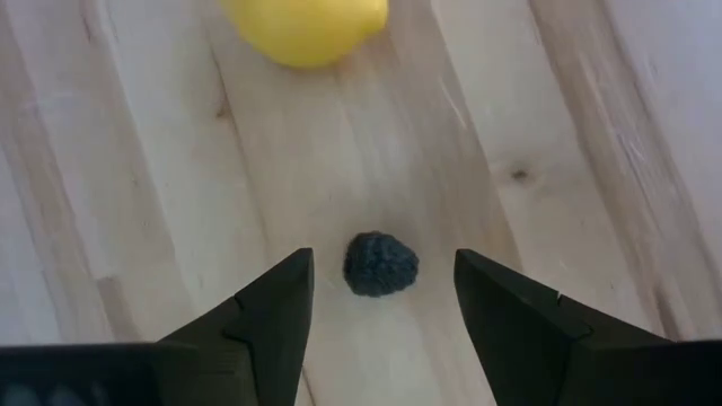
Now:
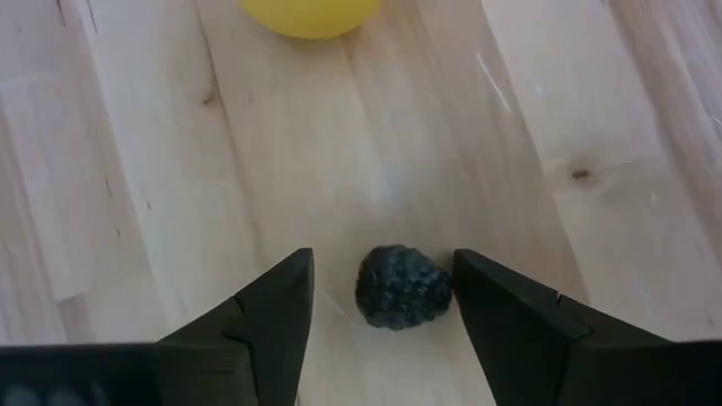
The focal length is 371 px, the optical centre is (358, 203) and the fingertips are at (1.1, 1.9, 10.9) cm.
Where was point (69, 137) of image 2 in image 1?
[104, 144]
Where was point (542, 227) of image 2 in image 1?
[489, 216]
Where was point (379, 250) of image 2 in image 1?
[361, 237]
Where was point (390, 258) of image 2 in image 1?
[369, 242]
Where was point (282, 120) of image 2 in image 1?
[283, 132]
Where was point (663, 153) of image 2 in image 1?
[581, 158]
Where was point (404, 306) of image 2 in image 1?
[380, 279]
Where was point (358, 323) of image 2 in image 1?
[345, 292]
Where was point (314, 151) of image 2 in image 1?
[309, 158]
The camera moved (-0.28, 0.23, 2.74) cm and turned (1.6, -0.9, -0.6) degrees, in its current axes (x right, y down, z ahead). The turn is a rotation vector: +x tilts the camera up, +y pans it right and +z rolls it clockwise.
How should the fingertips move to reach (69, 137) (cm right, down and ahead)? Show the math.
In image 1: (104, 144)
Lens distortion: small
Without the rotation = (104, 144) rotated by (-1.6, 0.9, 0.6) degrees = (114, 153)
Parallax in x = 114 − 69 = 45 px
Pixels from centre = 114 − 358 = -244 px
Depth = (focal length × move right − pixels from centre × move ahead) / parallax = (371 × (-0.28) − (-244) × 2.74) / 45 = (-103.88 − (-668.56)) / 45 = 564.68 / 45 = 12.5 cm
Right of the camera = (x − centre x) × depth / focal length = (69 − 358) × 12.5 / 371 = -9.7 cm
Down from the camera = (y − centre y) × depth / focal length = (137 − 203) × 12.5 / 371 = -2.2 cm
Offset = (right, down, depth) − fingertips = (-9.7, -2.2, 12.5) − (1.1, 1.9, 10.9) = (-10.8, -4.1, 1.6) cm
Between the fingers? no
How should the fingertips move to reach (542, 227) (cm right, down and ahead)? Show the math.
In image 1: (489, 216)
Lens distortion: small
Without the rotation = (489, 216) rotated by (-1.6, 0.9, 0.6) degrees = (496, 228)
Parallax in x = 496 − 542 = -46 px
Pixels from centre = 496 − 358 = 138 px
Depth = (focal length × move right − pixels from centre × move ahead) / parallax = (371 × (-0.28) − 138 × 2.74) / (-46) = (-103.88 − 378.12) / (-46) = -482 / (-46) = 10.5 cm
Right of the camera = (x − centre x) × depth / focal length = (542 − 358) × 10.5 / 371 = 5.2 cm
Down from the camera = (y − centre y) × depth / focal length = (227 − 203) × 10.5 / 371 = 0.7 cm
Offset = (right, down, depth) − fingertips = (5.2, 0.7, 10.5) − (1.1, 1.9, 10.9) = (4.1, -1.2, -0.4) cm
Between the fingers? maybe
